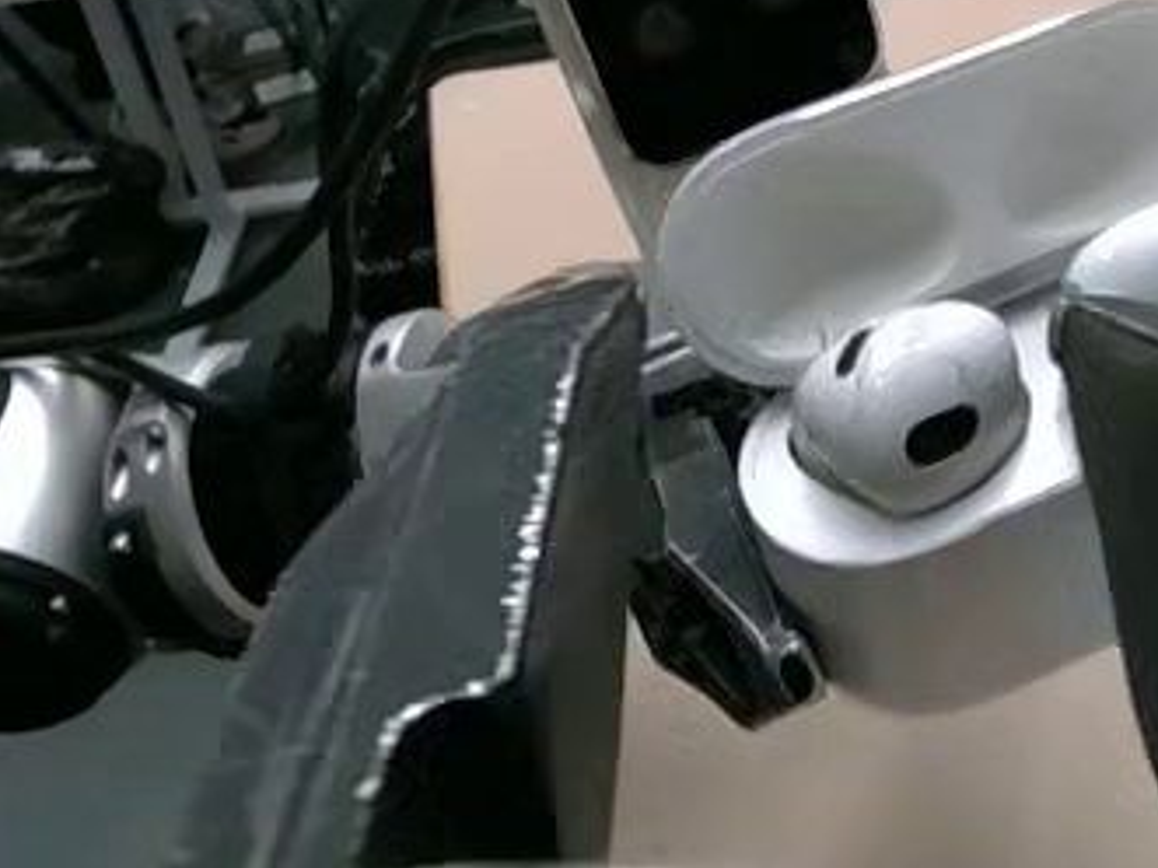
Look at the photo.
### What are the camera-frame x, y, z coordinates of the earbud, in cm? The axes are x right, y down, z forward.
(1.3, 1.3, 11.5)

